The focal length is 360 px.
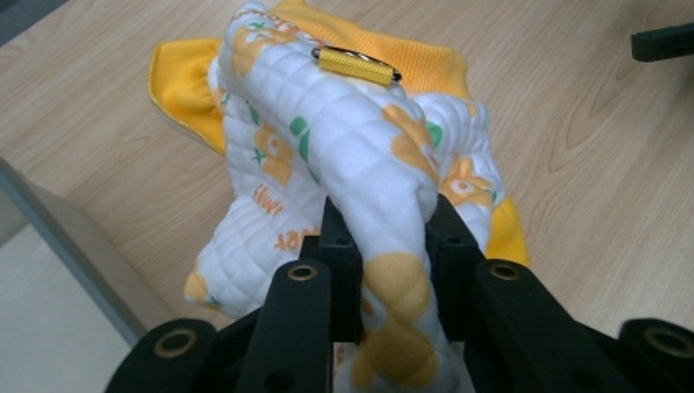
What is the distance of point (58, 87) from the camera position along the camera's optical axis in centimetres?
32.0

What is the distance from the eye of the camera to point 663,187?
274 millimetres

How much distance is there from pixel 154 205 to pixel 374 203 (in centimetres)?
25.6

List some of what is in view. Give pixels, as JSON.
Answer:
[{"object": "small yellow ribbed cylinder", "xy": [356, 66]}, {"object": "quilted cloth", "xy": [342, 148]}]

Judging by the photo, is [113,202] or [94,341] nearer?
[94,341]

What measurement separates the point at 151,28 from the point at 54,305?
256 mm

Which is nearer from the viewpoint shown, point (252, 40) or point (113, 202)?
point (252, 40)

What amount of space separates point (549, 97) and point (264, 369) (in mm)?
333

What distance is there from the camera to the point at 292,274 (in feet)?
0.232

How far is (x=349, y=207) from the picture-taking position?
7.8 centimetres

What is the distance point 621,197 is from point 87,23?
0.501 metres

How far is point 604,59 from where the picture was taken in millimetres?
316

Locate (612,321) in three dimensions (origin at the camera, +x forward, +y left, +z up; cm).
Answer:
(24.3, -18.3, -8.6)

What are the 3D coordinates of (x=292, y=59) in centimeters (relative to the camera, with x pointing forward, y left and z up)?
(8.8, 1.4, 3.4)

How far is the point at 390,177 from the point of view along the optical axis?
77 mm

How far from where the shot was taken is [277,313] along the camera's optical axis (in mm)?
60

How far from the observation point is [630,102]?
0.984 feet

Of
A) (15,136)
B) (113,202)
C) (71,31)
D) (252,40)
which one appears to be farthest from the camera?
(71,31)
